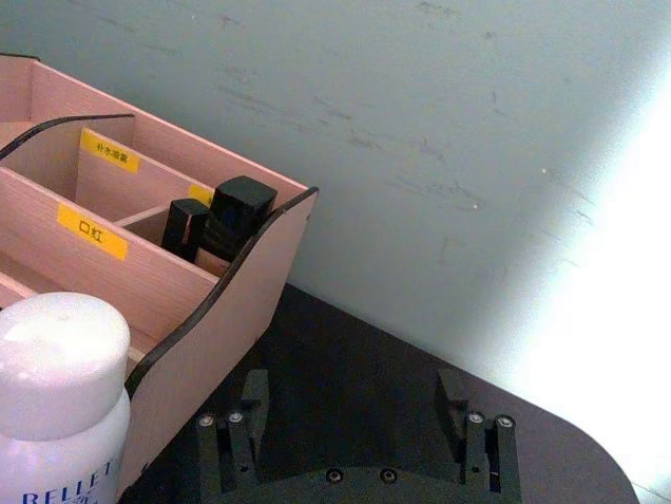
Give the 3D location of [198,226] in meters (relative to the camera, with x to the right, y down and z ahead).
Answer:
(-0.084, -0.015, 0.254)

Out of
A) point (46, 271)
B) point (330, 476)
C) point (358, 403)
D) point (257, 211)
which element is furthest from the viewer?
point (358, 403)

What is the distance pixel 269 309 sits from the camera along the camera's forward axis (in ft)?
1.129

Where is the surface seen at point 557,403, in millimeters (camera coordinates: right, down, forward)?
(228, 155, 425)

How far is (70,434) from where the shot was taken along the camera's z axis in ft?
0.375

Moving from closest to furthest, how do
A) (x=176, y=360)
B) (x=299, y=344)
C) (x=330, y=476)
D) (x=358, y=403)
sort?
(x=330, y=476)
(x=176, y=360)
(x=358, y=403)
(x=299, y=344)

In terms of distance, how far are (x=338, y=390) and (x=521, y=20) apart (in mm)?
327

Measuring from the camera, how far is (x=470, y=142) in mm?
364

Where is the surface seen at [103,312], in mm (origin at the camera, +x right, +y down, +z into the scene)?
(-70, 18, 123)

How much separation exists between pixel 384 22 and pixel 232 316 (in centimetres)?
27.2

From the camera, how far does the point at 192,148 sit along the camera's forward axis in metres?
0.330

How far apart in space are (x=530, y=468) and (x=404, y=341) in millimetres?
153

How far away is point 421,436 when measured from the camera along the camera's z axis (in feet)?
1.067

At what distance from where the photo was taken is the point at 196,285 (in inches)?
9.01

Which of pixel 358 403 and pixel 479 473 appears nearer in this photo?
pixel 479 473

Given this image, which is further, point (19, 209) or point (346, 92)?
point (346, 92)

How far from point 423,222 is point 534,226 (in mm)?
98

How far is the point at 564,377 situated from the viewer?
414 mm

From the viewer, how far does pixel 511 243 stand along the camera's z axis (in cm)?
38.5

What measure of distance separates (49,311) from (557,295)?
39.8 centimetres

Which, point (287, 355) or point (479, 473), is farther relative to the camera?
point (287, 355)

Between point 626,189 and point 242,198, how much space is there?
315 millimetres

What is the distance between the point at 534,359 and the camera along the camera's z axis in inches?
16.40
